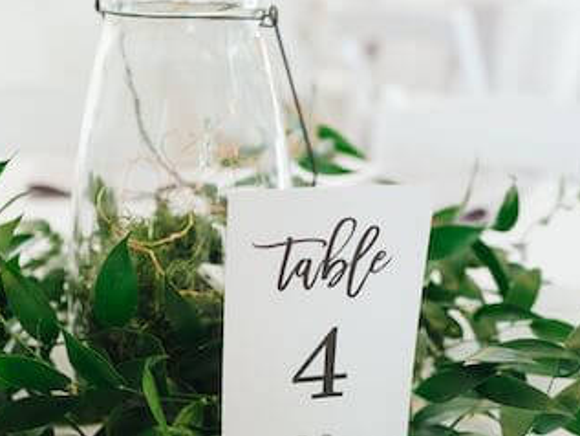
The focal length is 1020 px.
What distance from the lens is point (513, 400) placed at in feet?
1.89

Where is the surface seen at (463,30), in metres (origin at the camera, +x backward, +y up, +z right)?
(-3.00, 0.53, 0.49)

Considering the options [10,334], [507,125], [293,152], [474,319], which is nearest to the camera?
[10,334]

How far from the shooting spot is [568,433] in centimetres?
68

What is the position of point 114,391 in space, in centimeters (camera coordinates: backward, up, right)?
(-54, -9, -9)

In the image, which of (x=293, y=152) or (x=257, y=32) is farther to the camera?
(x=293, y=152)

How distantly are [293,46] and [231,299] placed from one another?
2.46 m

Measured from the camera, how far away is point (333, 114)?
3.45 metres

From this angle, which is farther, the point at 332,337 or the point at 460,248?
the point at 460,248

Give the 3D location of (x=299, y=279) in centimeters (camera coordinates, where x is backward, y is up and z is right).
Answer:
(-53, -3, 0)

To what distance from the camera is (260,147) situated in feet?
2.16

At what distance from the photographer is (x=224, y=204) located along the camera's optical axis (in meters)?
0.61

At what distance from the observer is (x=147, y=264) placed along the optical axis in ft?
1.96

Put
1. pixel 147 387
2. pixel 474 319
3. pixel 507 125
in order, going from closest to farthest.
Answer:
pixel 147 387, pixel 474 319, pixel 507 125

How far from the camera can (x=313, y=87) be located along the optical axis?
0.87 meters

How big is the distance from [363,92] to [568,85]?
0.59 m

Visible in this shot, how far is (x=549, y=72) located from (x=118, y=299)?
9.02ft

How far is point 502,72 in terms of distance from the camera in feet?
10.6

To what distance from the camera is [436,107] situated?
64.3 inches

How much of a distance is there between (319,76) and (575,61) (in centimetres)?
93

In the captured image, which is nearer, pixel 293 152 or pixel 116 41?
pixel 116 41

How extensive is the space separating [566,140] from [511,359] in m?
1.05

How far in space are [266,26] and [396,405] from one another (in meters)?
0.24
